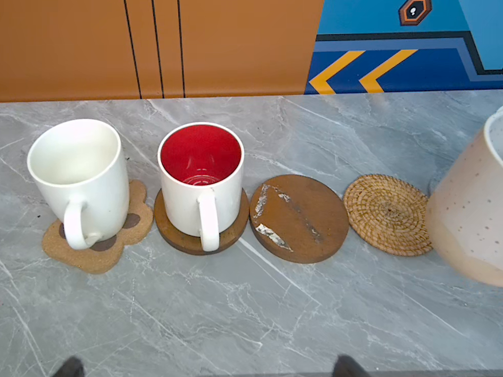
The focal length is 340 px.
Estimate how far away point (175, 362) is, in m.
0.298
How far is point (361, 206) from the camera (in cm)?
39.7
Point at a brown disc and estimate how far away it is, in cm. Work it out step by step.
Pixel: (297, 211)
Edge pixels: (252, 196), (343, 241)
Apparent size = sqrt((343 - 252)^2 + (241 - 196)^2) = 102 px
Actual size: about 10.8 cm
Depth = focal length * actual size / apparent size = 340 * 10.8 / 102 = 36.0 cm
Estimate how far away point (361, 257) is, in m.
0.362
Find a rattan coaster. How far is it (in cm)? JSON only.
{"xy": [382, 201], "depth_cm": 40.3}
